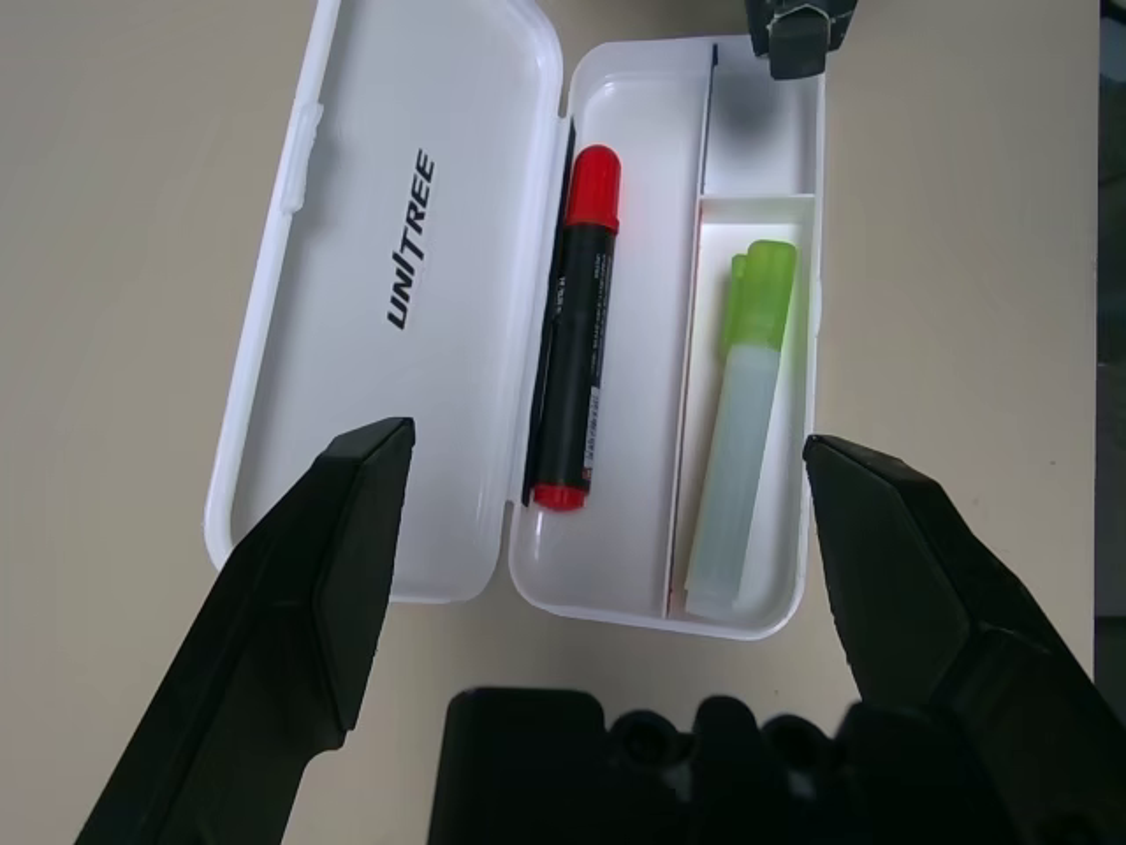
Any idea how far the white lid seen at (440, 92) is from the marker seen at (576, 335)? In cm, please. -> 8.3 centimetres
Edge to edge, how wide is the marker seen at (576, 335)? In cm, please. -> 1.7 centimetres
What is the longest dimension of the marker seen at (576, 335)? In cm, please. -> 12.3 centimetres
